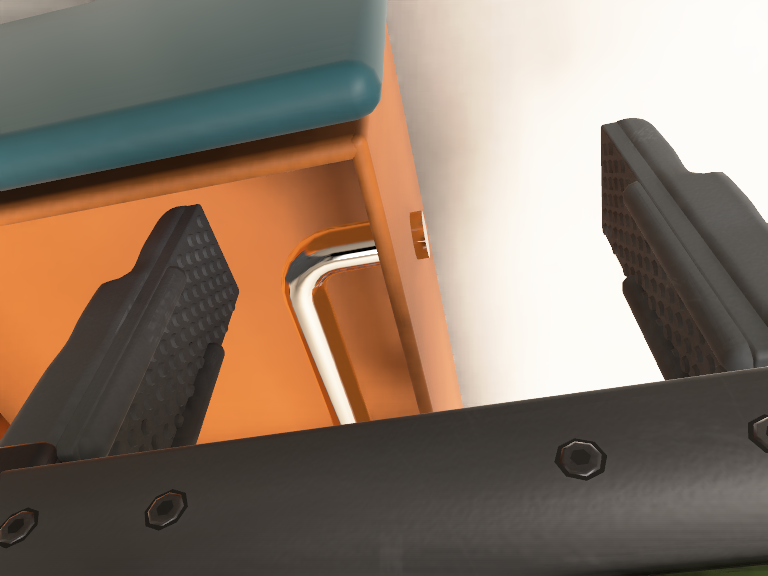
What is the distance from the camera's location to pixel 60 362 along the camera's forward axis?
0.109 meters

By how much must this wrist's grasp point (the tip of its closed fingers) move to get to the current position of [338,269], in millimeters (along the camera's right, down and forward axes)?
(-16, 13, 3)

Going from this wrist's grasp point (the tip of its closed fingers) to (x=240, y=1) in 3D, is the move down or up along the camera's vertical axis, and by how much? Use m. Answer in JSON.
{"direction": "up", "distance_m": 0.042}

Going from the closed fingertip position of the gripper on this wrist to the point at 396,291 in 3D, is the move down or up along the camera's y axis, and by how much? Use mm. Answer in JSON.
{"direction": "down", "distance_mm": 19}

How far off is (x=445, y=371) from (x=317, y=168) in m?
0.077

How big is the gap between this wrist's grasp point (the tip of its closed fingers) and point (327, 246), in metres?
0.020

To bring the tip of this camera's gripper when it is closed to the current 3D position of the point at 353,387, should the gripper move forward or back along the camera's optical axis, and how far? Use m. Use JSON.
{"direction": "forward", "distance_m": 0.032}

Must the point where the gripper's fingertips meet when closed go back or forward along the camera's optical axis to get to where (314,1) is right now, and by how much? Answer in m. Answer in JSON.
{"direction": "back", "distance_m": 0.040}

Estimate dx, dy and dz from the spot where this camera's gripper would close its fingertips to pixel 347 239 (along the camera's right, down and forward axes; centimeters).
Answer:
(-1.4, 0.6, 0.0)

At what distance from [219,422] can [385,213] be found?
20.2 centimetres

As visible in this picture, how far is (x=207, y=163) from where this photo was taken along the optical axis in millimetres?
99

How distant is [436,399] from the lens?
14.5 cm

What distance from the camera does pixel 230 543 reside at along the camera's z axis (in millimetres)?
61

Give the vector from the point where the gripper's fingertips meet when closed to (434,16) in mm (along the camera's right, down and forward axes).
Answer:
(11, -63, 33)

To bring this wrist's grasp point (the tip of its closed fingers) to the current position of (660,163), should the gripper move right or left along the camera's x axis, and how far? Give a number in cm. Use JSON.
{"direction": "right", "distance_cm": 4.8}

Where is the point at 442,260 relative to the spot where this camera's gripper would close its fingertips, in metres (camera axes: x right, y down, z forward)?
(0.018, 0.007, 0.086)

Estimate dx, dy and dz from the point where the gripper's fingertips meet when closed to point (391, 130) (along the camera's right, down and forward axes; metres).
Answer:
(-0.003, -0.018, -0.012)

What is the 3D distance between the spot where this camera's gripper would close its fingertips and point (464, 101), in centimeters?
6.8

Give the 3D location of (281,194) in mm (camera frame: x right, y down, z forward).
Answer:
(-34, -31, 208)

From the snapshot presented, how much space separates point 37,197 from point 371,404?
186 millimetres
